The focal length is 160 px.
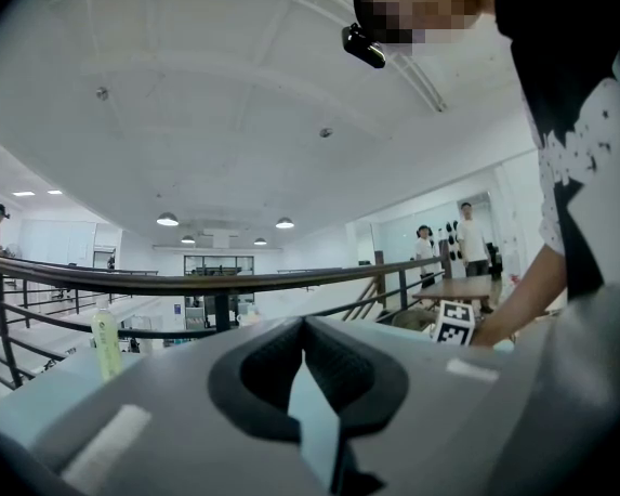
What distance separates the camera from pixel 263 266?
7.644 m

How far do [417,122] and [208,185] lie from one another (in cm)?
556.1

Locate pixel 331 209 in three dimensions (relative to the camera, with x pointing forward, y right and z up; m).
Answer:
(4.808, 0.660, 1.154)

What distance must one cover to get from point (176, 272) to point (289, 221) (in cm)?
588.9

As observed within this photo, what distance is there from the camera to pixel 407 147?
9.006 ft

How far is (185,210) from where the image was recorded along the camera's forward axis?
5.188 m

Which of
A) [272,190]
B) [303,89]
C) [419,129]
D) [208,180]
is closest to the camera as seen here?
[303,89]

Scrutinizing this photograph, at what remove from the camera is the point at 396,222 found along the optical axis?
511.3cm

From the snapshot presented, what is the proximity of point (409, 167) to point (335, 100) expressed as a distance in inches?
75.38

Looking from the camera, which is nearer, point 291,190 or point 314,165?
point 314,165

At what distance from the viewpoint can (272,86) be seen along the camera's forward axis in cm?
173.5

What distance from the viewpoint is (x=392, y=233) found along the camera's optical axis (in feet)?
17.287

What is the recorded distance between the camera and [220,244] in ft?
19.863

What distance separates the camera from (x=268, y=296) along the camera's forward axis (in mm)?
7350

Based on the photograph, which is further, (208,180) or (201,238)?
(201,238)

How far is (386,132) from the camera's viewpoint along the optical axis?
2848 mm

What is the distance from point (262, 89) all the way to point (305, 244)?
5236mm

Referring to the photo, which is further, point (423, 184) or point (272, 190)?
point (272, 190)

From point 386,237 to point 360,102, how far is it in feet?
14.157

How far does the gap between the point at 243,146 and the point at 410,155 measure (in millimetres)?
3535

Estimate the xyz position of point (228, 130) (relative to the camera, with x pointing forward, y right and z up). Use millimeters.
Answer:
(2507, -1569, 2291)

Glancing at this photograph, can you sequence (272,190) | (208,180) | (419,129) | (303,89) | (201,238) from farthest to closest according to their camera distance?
(201,238)
(272,190)
(208,180)
(419,129)
(303,89)

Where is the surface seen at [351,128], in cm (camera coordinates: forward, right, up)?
(279.4, 86.9, 241.4)
